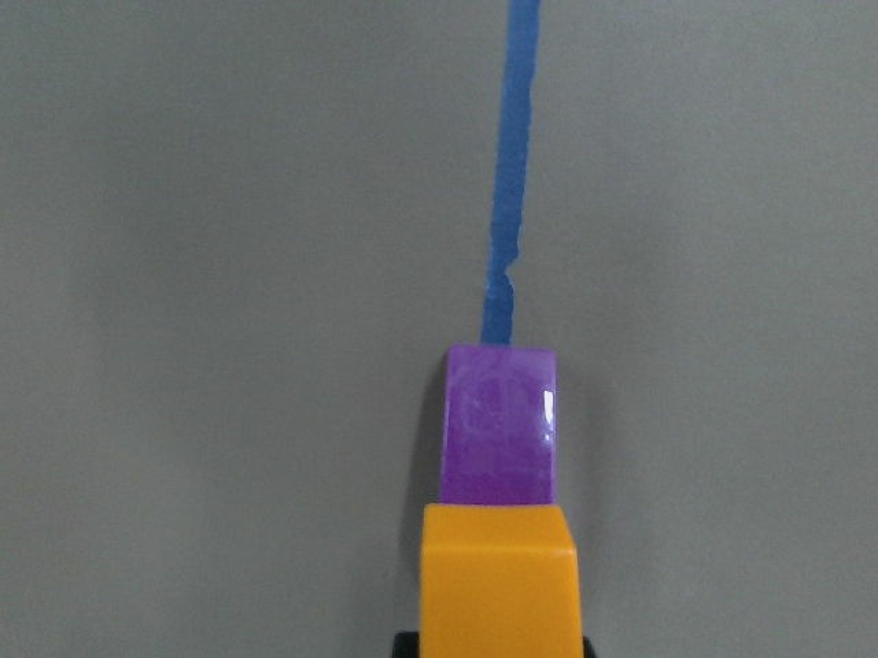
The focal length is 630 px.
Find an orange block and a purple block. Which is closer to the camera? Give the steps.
Orange block: pixel (498, 565), depth ~ 13.0 cm
Purple block: pixel (498, 455), depth ~ 17.6 cm
Compare the depths: 13.0 < 17.6
Answer: orange block
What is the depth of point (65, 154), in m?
0.209
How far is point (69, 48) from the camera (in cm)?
20.8
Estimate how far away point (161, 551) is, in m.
0.211
